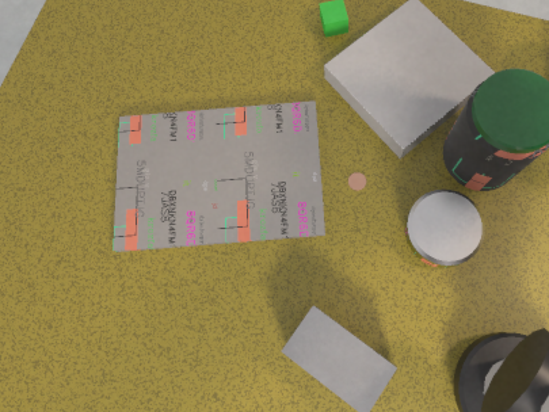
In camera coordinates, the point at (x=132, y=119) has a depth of 64.7 centimeters.
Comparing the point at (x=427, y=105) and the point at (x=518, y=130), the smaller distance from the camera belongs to the point at (x=518, y=130).
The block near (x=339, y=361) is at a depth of 51.6 centimeters.
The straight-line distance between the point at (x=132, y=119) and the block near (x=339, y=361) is 38.0 centimeters.
